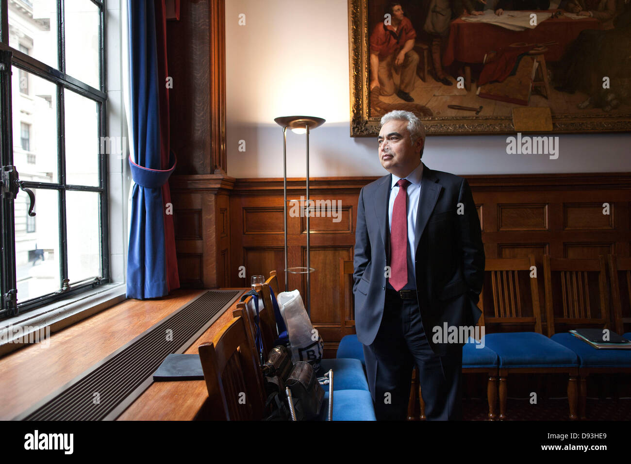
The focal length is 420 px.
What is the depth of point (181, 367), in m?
1.603
